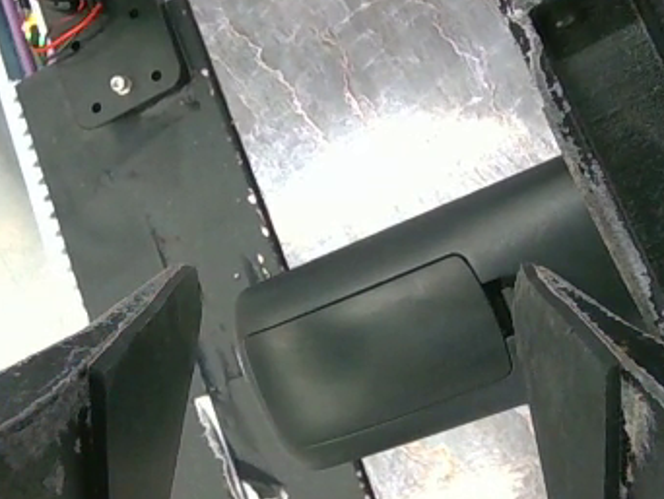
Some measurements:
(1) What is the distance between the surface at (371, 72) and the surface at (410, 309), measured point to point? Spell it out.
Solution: Twenty-three centimetres.
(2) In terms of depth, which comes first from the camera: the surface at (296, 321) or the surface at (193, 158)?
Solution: The surface at (296, 321).
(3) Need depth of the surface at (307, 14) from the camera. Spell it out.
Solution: Thirty-nine centimetres.
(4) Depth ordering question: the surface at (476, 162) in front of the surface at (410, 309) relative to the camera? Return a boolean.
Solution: False
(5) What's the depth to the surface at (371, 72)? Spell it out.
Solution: Thirty-eight centimetres.
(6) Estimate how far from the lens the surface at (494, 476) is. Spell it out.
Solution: Thirty-six centimetres.
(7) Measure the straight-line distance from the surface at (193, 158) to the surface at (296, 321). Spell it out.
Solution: Twenty-four centimetres.
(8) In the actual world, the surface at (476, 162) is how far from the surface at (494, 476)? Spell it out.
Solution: Fifteen centimetres.
